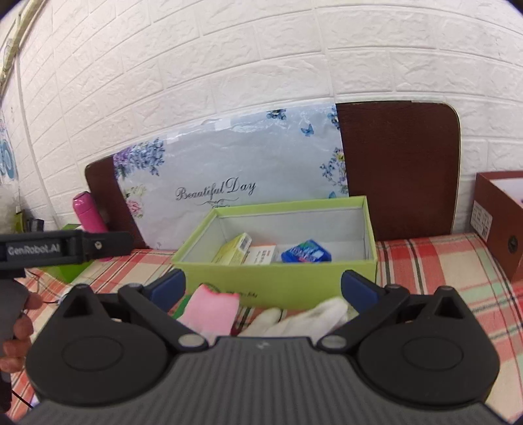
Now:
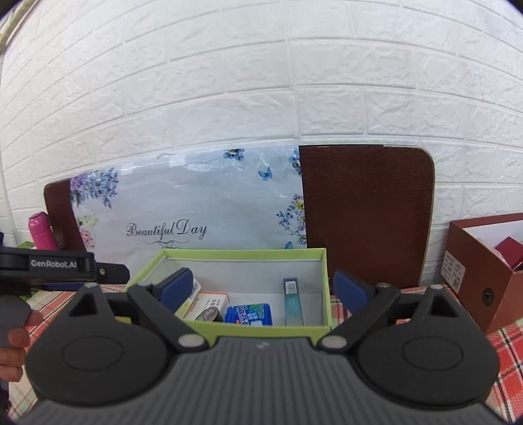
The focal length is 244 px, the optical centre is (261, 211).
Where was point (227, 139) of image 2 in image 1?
[268, 102]
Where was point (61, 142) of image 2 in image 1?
[99, 123]
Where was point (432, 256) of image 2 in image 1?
[462, 206]
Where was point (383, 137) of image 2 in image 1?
[411, 93]
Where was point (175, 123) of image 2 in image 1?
[216, 90]
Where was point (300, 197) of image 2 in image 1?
[340, 150]
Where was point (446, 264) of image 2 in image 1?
[475, 214]
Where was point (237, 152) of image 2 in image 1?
[279, 112]
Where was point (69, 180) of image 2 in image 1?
[111, 157]
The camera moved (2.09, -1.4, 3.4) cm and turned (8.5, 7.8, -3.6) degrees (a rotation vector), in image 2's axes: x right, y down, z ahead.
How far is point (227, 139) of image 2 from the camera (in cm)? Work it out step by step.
Same point in image 1: (268, 102)
Lens distortion: too large to triangulate
Depth ≈ 35.8 cm
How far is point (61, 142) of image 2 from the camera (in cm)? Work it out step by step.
Same point in image 1: (99, 123)
Lens distortion: too large to triangulate
Depth ≈ 40.5 cm
